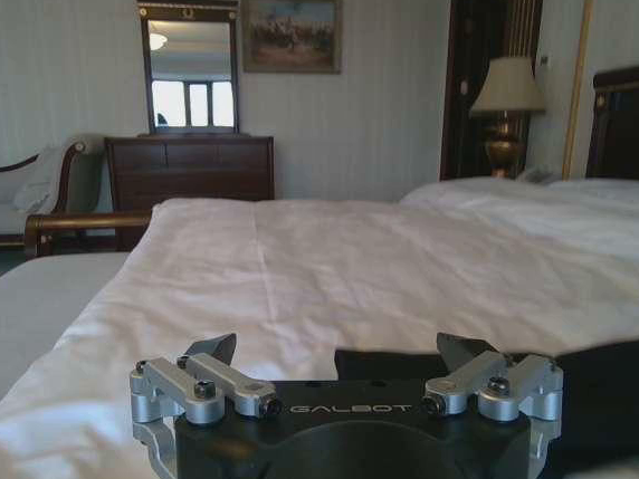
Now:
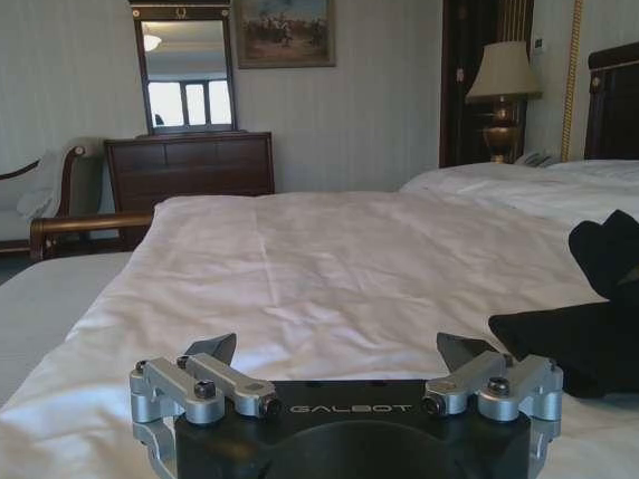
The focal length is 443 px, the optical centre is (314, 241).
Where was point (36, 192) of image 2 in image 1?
[33, 187]
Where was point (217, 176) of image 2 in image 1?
[217, 179]
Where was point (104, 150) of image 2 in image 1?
[104, 147]
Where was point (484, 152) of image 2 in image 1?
[485, 165]
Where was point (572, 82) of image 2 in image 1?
[576, 100]
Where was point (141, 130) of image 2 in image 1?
[142, 128]
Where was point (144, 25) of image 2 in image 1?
[151, 24]
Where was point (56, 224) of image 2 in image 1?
[52, 222]
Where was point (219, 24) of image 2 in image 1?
[226, 26]
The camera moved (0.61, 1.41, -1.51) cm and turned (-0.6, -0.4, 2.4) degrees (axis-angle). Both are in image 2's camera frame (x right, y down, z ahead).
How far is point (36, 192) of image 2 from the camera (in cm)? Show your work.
Same point in image 1: (33, 187)
Lens distortion: small
With the camera's turn undone = (33, 187) rotated by (0.6, 0.4, -2.4) degrees = (35, 194)
Shift in y = 194 - 192 = 2 px, too small to triangulate
Depth ≈ 294.9 cm
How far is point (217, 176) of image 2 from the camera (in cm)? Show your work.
Same point in image 1: (217, 179)
Lens distortion: small
With the camera's turn undone = (217, 179) rotated by (0.6, 0.4, -2.4) degrees = (217, 178)
Shift in y = 178 - 176 = 2 px, too small to triangulate
Depth ≈ 319.7 cm
